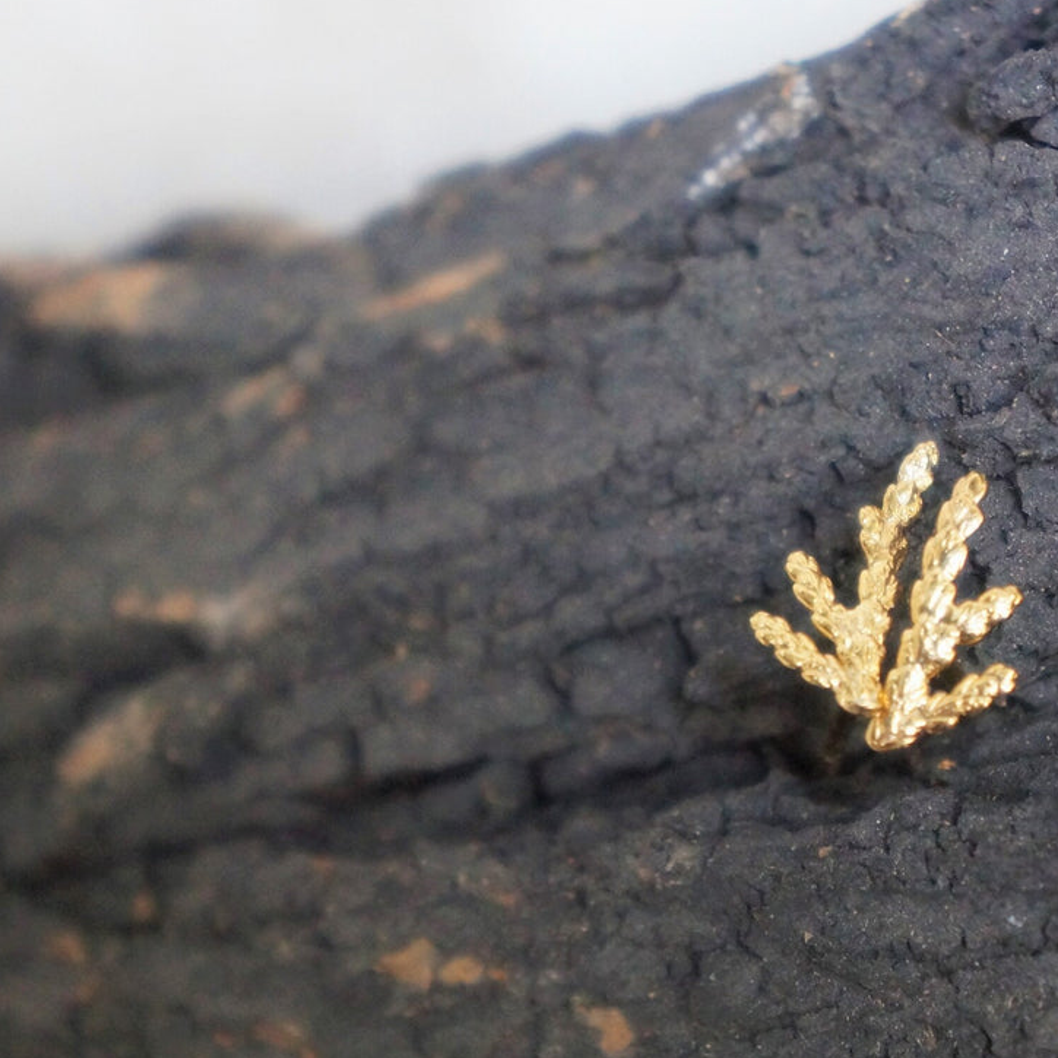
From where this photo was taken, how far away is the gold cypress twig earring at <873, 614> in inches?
Its depth is about 3.1 inches.

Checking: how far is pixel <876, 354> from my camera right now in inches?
3.4 inches from the camera.

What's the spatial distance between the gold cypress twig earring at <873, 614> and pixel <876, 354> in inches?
Around 0.6 inches.

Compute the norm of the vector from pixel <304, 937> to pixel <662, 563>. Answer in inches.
I get 1.2 inches.

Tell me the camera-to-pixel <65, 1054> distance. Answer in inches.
4.0 inches or so.

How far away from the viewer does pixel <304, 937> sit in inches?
Looks like 3.7 inches.

